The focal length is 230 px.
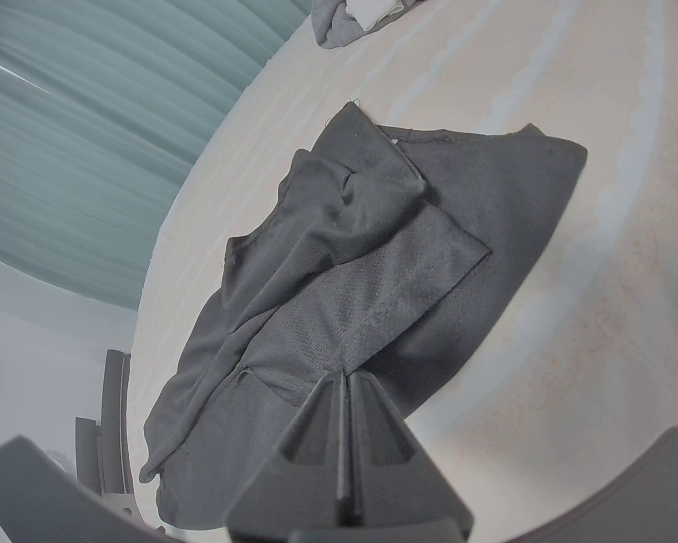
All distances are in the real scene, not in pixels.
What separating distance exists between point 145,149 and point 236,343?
1673 mm

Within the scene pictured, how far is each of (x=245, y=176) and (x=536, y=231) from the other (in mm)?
360

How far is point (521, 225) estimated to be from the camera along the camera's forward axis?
0.08 m

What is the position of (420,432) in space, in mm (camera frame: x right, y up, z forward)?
(34, -69, 87)

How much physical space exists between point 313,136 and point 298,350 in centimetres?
20.7

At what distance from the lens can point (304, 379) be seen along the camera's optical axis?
12.1cm

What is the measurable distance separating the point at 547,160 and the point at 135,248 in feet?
7.39

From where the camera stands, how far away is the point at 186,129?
1.13m

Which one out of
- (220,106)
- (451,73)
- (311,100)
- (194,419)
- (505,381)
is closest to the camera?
(505,381)

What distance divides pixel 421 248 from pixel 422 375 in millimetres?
53

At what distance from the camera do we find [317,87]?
271mm

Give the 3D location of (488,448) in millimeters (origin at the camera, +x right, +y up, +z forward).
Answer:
(55, -67, 68)

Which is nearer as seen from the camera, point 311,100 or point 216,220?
point 311,100

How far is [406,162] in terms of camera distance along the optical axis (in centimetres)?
11.6

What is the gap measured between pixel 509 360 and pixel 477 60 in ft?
0.63

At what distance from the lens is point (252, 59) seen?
3.261ft

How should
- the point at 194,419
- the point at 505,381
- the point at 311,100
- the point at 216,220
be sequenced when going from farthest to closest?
1. the point at 216,220
2. the point at 311,100
3. the point at 194,419
4. the point at 505,381

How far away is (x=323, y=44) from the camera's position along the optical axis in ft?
1.01

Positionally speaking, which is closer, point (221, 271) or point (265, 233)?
point (265, 233)

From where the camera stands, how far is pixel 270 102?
411 millimetres

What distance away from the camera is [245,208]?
0.28 metres

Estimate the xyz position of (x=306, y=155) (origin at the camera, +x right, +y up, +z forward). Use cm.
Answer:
(-2.6, 9.2, 17.3)

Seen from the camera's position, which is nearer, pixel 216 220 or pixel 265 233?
pixel 265 233
